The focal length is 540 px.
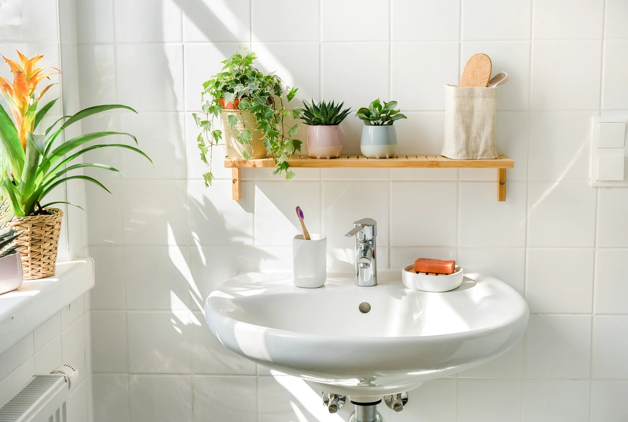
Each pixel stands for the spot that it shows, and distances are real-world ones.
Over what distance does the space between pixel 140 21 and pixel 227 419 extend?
1.07 m

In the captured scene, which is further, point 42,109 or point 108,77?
point 108,77

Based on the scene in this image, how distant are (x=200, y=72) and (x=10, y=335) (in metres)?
0.75

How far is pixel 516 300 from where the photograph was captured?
119 cm

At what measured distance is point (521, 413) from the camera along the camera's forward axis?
4.67 ft

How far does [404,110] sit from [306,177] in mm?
301

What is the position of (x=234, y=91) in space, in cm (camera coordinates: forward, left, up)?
(128, 19, 28)

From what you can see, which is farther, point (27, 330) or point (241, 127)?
point (241, 127)

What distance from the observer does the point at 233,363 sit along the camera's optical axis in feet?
4.79

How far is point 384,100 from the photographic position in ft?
4.49

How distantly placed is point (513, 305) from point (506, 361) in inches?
12.3

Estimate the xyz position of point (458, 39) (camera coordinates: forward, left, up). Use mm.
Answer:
(1338, -355, 422)

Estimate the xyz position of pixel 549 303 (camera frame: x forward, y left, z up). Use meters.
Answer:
(1.40, -0.61, -0.24)

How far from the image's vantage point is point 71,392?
4.53 ft

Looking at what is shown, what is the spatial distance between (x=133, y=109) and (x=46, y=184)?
29 cm

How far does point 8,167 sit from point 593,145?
1.36m

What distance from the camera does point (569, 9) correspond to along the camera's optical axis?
4.32ft

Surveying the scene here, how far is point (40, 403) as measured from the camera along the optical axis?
1047 millimetres

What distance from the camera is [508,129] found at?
53.4 inches

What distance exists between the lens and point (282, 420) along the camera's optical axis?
1470 mm

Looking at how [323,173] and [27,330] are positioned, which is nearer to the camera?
[27,330]
